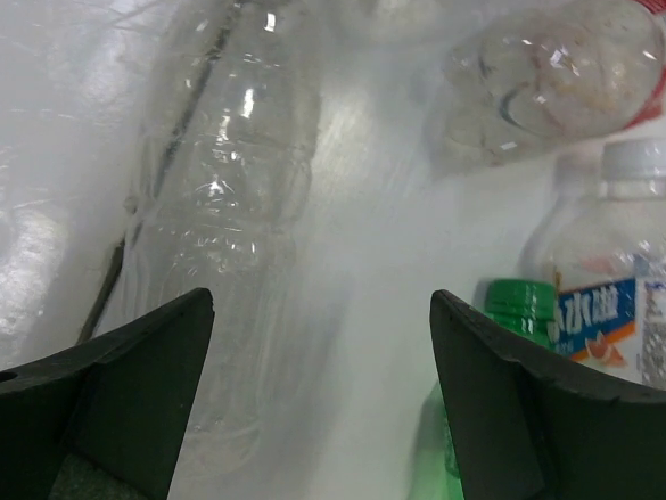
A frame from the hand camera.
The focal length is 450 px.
Report the point-to-point distance between the green bottle at (518, 304) and the blue-label bottle at (616, 313).
about 1.6 in

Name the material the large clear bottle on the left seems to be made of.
Clear plastic

Judging from the image, how far is pixel (491, 361) from pixel (478, 72)?
about 5.3 in

Give me the depth of the blue-label bottle at (616, 313).
about 7.6 in

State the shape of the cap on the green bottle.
Round and short, like a cylinder

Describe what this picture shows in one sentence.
Two dark gripper fingers reach over a pale surface with several plastic bottles on it, including a large clear one on the left and, on the right, a green one and one with a blue and orange label.

So which is further, the green bottle at (518, 304) or pixel (491, 361)?
the green bottle at (518, 304)

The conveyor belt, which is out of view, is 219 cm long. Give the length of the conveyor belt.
219 cm

